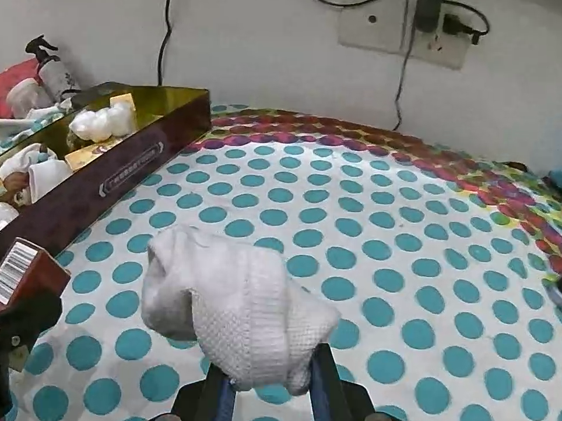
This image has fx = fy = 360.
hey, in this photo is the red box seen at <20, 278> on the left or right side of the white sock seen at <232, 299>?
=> left
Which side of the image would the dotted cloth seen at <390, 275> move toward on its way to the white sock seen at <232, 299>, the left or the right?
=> left
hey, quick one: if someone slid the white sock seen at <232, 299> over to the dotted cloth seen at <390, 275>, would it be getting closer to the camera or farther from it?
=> farther
